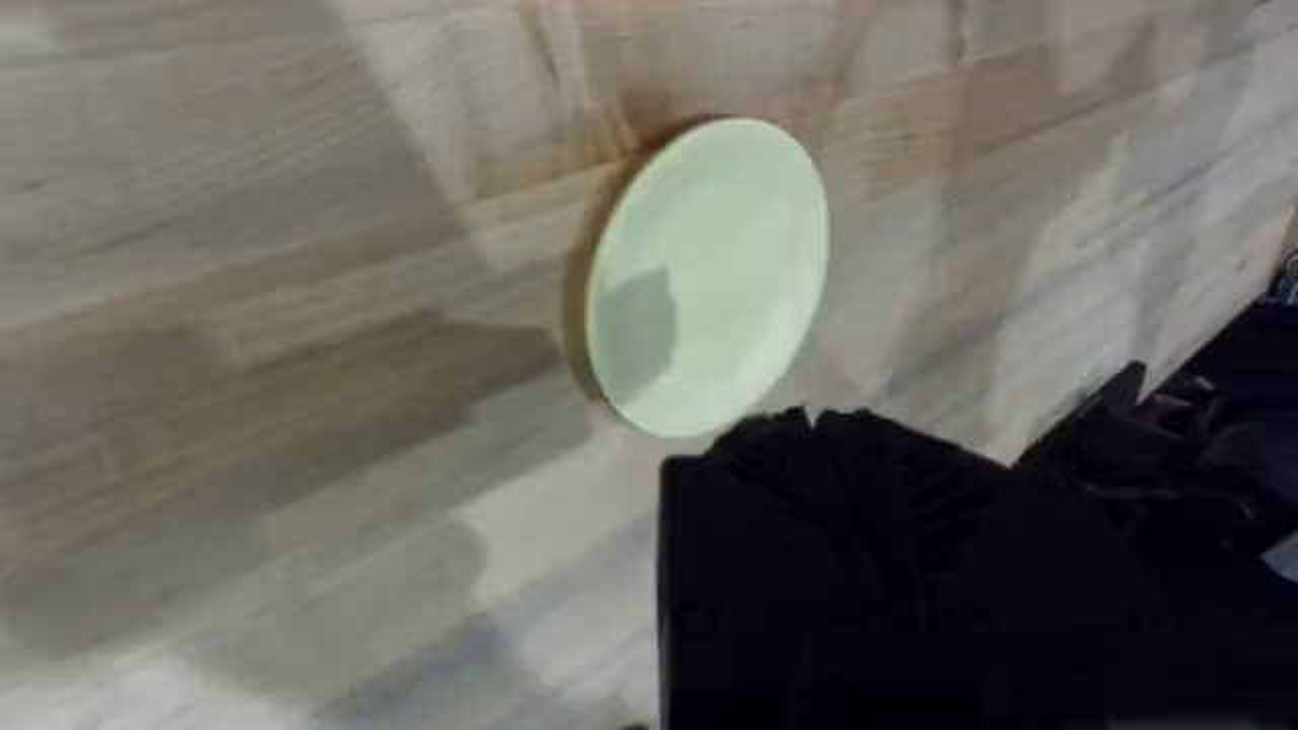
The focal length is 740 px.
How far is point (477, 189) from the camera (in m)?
0.20
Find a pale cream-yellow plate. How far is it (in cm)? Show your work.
Location: (714, 244)
Opposite edges: (656, 432), (759, 122)
Size in the image = sqrt((759 - 656)**2 + (432 - 122)**2) = 327 px
Real size ~ 11.4 cm
Depth = focal length * real size / size in the image = 740 * 11.4 / 327 = 25.8 cm
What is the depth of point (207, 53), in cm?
15.2
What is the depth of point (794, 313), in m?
0.30
